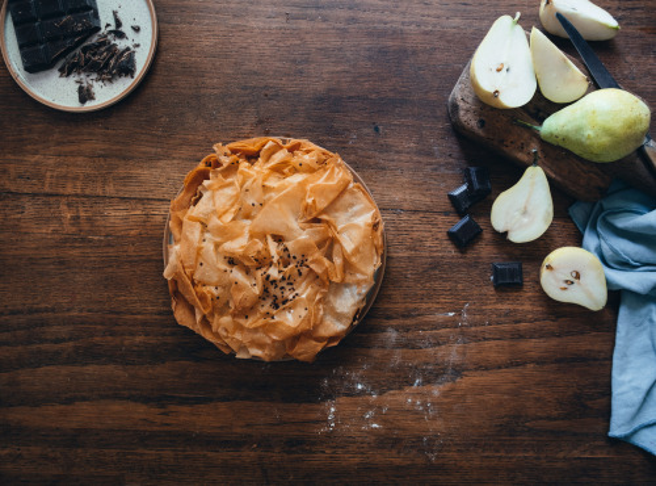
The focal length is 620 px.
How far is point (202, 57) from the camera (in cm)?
62.6
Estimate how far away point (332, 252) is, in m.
0.538
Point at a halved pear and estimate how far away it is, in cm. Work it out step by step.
Pixel: (504, 66)
Opposite edges: (503, 107), (504, 16)
Size in the image = √((504 − 503)² + (107 − 16)²) = 91 px
Real size ≈ 8.5 cm
Distance = focal length × real size / size in the image = 620 × 8.5 / 91 = 57.9 cm
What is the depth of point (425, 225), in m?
0.617
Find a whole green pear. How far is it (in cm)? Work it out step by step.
Pixel: (600, 125)
Opposite edges: (541, 134), (650, 118)
Size in the image = √((650 − 541)² + (134 − 118)²) = 110 px
Real size ≈ 9.9 cm
Distance = focal length × real size / size in the image = 620 × 9.9 / 110 = 55.8 cm
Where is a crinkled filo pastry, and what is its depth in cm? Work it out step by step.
Pixel: (272, 248)
Opposite edges: (251, 356), (293, 141)
Size in the image = √((293 − 251)² + (356 − 141)²) = 219 px
Real size ≈ 19.0 cm
Distance = focal length × real size / size in the image = 620 × 19.0 / 219 = 53.8 cm
